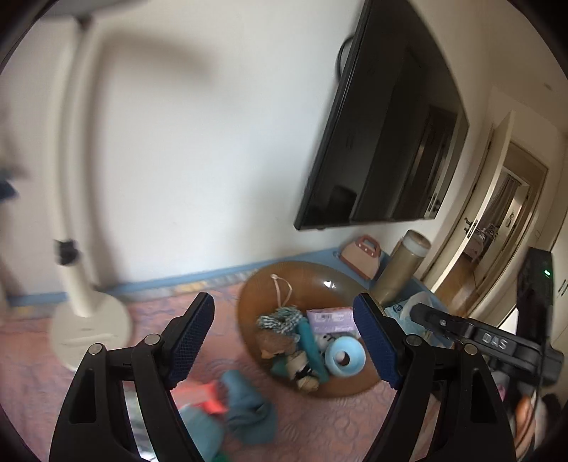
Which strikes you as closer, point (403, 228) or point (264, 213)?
point (264, 213)

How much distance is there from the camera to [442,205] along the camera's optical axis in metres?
1.45

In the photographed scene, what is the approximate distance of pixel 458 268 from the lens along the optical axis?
3009mm

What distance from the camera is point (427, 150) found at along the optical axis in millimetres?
490

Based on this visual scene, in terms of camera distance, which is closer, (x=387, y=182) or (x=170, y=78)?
(x=170, y=78)

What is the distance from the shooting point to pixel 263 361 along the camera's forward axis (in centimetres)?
26.1

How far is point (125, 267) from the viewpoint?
0.32 metres

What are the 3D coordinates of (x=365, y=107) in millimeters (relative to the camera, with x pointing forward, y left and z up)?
(284, -134, 205)

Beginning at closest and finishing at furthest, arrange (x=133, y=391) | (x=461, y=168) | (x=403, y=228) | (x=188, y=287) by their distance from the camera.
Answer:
(x=133, y=391) → (x=188, y=287) → (x=403, y=228) → (x=461, y=168)

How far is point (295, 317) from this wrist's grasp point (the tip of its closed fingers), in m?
0.20

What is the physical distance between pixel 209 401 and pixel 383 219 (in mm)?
553

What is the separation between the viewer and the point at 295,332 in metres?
0.33

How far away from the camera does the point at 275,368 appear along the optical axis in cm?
25.7

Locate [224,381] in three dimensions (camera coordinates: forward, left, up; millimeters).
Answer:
(237, 75, -192)

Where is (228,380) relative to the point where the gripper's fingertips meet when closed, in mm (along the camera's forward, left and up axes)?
(103, 68, -151)

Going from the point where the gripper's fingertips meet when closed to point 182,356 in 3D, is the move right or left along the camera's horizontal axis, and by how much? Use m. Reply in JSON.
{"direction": "left", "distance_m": 0.039}

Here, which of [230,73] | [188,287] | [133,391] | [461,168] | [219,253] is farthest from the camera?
[461,168]

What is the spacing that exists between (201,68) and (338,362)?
1.581 ft

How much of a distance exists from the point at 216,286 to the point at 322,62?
0.47m

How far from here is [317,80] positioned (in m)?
0.32

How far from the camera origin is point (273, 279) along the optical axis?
0.39 meters

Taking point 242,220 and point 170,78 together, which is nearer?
point 170,78

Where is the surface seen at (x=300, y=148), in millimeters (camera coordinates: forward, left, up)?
(395, -37, 171)

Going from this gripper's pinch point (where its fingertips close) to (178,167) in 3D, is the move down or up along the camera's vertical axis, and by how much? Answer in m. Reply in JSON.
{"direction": "up", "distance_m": 0.140}

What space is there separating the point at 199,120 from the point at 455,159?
1.02 meters

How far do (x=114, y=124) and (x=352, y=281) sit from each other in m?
0.48

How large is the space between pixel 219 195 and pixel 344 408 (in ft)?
1.33
